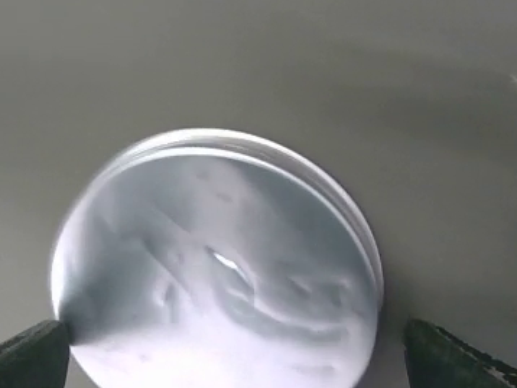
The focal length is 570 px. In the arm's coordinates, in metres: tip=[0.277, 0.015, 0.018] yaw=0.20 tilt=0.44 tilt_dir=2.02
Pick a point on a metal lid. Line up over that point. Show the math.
Metal lid: at (217, 276)
Spot straight below the gripper: (234, 335)
Error right in the image ≈ -0.004 m
Error up in the image ≈ 0.017 m
Image right, in the arm's axes = (cos(yaw), sin(yaw)) = (cos(0.20), sin(0.20)) = (0.980, 0.199)
Image up, in the arm's axes = (-sin(yaw), cos(yaw)) = (-0.199, 0.980)
Move = error right × image right + error up × image up = -0.004 × (0.980, 0.199) + 0.017 × (-0.199, 0.980) = (-0.007, 0.016) m
New position = tip + move = (0.277, 0.015) + (-0.007, 0.016) = (0.270, 0.031) m
Length of the move = √((-0.007)² + 0.016²) = 0.017 m
Lined up already (within 0.02 m)? 0.017 < 0.02, so yes
